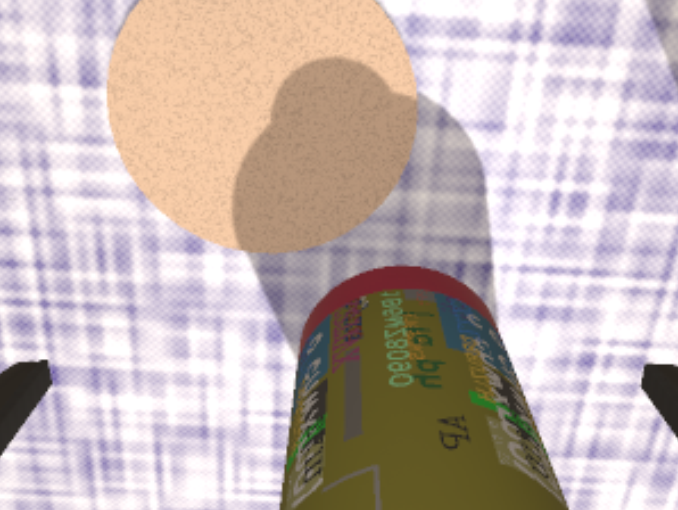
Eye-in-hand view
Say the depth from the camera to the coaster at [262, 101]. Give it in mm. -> 177 millimetres from the camera.
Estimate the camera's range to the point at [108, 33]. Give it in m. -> Roughly 0.17 metres.
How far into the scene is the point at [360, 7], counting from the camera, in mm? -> Close to 164 millimetres.
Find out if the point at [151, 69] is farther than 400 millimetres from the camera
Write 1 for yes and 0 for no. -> 0
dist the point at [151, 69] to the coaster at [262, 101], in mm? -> Estimated: 32 millimetres.
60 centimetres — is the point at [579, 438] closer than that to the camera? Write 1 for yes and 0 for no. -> 1
